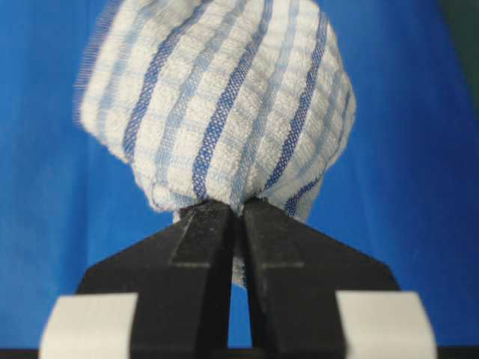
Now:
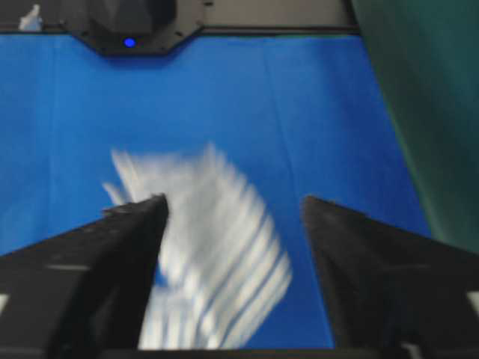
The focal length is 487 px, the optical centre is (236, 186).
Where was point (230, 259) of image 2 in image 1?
hidden
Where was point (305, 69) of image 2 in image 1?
[365, 12]
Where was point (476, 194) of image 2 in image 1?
out of view
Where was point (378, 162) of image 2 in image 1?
[447, 116]
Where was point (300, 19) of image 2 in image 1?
out of view
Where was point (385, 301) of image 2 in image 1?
on the gripper
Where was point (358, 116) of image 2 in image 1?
[426, 64]
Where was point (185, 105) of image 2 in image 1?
hidden
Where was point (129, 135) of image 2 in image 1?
hidden
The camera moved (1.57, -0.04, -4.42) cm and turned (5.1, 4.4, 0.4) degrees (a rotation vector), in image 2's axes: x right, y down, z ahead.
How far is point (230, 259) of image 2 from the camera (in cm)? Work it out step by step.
Match in image 1: hidden, so can't triangulate
Depth by eye ≈ 50.5 cm
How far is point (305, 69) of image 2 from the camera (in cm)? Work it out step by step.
Match in image 1: (365, 12)
Lens distortion: small
Corrected for the turn = (365, 12) rotated by (-5.1, -4.4, -0.4) degrees = (322, 61)
Shift in x = 322 − 305 = 17 px
Pixels from centre = 322 − 236 = 86 px
Depth = (focal length × move right − pixels from centre × move ahead) / shift = (487 × 1.57 − 86 × (-4.42)) / 17 = (764.59 − (-380.12)) / 17 = 1144.71 / 17 = 67.3 cm
